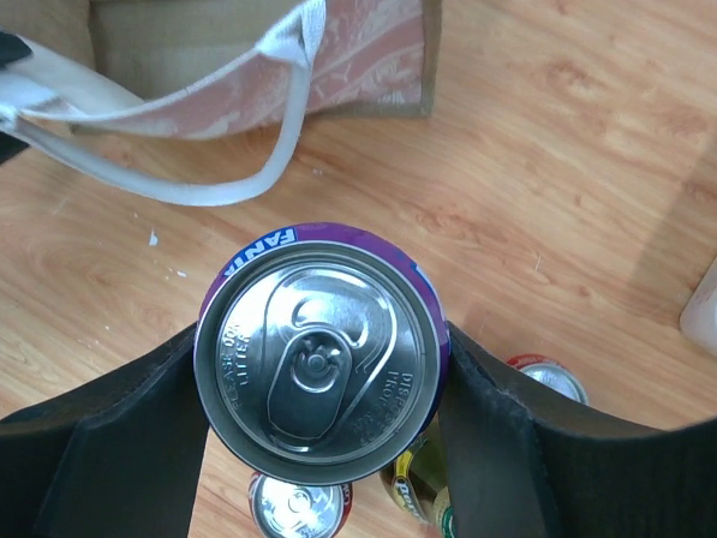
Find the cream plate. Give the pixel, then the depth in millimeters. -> This photo doesn't show any cream plate.
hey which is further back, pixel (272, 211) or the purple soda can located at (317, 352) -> Pixel (272, 211)
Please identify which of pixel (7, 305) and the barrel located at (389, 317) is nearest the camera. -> I can't spot any barrel.
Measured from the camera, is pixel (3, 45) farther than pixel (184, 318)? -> No
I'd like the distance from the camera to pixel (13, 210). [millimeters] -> 415 mm
